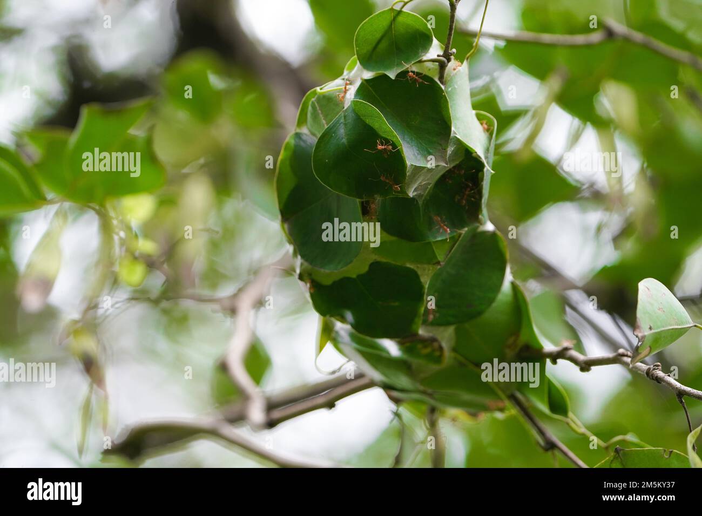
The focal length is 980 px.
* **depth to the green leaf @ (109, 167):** 83.3cm
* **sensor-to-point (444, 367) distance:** 64.0cm
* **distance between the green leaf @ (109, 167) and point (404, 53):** 37.6cm
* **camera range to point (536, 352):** 62.9cm
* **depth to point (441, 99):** 54.6cm
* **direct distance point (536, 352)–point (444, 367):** 6.0cm
